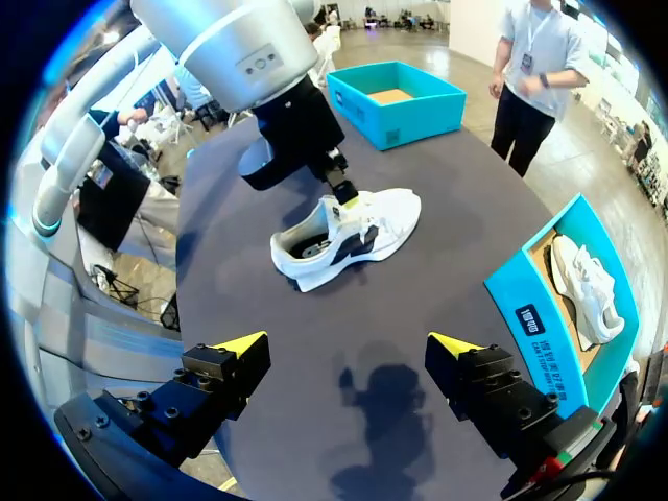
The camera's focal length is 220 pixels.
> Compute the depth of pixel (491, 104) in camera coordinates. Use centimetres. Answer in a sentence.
Along the camera's viewing axis, pixel (491, 104) is 192 centimetres out.
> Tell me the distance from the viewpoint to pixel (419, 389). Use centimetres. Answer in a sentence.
In camera coordinates, pixel (419, 389) has a depth of 30 centimetres.
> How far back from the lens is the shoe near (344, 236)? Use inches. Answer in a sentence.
The shoe near (344, 236) sits 13 inches from the camera.
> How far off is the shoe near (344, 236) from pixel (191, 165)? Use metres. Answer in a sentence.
A string stretched from pixel (191, 165) to the shoe near (344, 236) would measure 0.81 metres.
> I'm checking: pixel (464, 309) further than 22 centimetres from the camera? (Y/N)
Y
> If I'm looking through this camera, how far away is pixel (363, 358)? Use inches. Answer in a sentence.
Looking through the camera, pixel (363, 358) is about 13 inches away.
